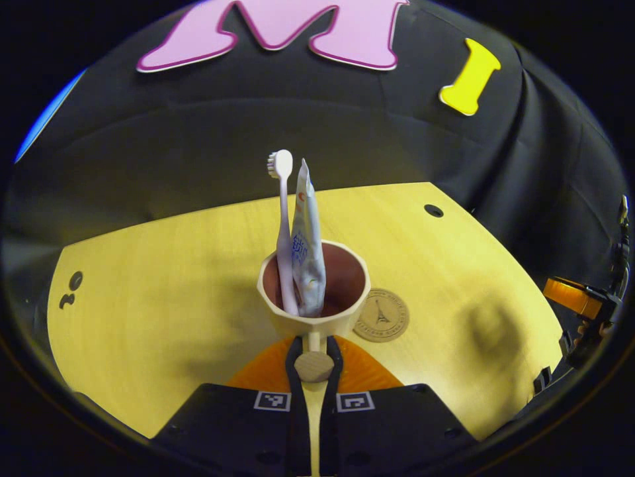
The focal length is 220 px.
Input: Locate the desk with one point.
Output: column 158, row 298
Input: Taking 400 millimeters as the threshold, is the coaster beyond it from the camera? Return a boolean.
Output: false
Input: is the camera less than 100 millimeters away from the spot at column 228, row 272
Return a boolean.
Output: false
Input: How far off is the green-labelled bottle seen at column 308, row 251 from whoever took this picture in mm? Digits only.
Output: not in the image
Input: Give a pixel on the cup, and its distance along the optical axis in mm.
Output: column 315, row 326, 115 millimeters
Input: For this image, determine the depth of the spot at column 303, row 273. Report lengths in mm. Digits only.
Output: 135
